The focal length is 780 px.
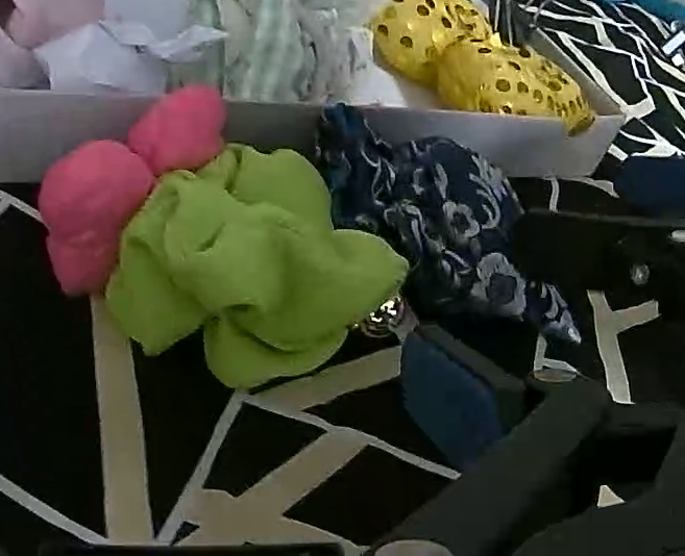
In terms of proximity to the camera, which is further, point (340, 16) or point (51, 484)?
point (340, 16)

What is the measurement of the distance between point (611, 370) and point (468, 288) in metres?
0.07

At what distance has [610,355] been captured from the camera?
260 millimetres

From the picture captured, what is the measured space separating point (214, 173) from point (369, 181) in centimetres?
4.4

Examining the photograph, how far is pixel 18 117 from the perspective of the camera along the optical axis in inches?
7.75

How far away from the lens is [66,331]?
0.617ft

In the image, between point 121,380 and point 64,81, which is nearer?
point 121,380

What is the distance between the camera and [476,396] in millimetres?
117

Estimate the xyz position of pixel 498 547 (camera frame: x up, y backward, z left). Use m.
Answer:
(-0.025, -0.070, -0.015)

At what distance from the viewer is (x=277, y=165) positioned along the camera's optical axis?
0.20 m

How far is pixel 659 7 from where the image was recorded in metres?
0.59

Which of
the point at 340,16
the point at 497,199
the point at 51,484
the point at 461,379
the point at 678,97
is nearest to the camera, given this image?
the point at 461,379

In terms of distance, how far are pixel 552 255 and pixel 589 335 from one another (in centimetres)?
8.4

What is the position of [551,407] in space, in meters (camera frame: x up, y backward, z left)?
(-0.017, -0.098, -0.027)

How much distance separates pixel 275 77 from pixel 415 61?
0.11 m

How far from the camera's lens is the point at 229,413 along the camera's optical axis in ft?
0.63

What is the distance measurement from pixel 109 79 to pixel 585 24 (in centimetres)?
40.7

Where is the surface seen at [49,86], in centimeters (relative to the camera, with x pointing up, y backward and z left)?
(5.5, -21.2, 8.5)

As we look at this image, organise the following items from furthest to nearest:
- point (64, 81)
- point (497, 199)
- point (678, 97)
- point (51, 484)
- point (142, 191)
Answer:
point (678, 97) → point (497, 199) → point (64, 81) → point (142, 191) → point (51, 484)

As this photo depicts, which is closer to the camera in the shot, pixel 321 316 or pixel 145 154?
pixel 321 316

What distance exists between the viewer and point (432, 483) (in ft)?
0.65

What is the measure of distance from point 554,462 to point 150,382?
12.6 centimetres

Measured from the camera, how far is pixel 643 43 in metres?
0.53
